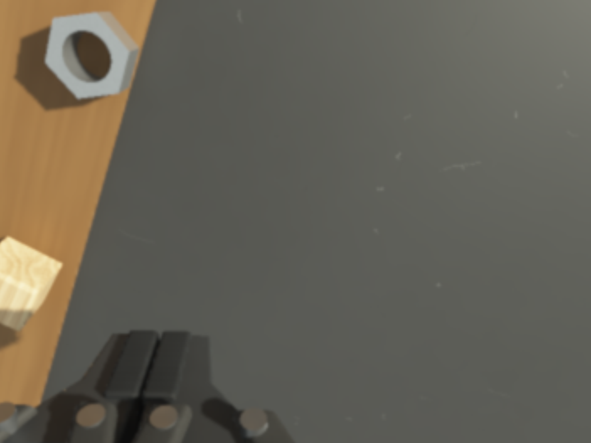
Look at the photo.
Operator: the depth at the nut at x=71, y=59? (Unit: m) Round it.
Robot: Roughly 0.12 m.
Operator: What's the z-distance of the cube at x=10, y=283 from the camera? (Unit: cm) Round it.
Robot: Roughly 13 cm.
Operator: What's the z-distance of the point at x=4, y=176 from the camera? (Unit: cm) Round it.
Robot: Roughly 14 cm.
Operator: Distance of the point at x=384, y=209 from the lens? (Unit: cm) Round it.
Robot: Roughly 15 cm.
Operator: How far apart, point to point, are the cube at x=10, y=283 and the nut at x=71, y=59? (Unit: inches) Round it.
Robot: Roughly 3 in.
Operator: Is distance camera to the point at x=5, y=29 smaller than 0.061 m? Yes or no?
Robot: No.
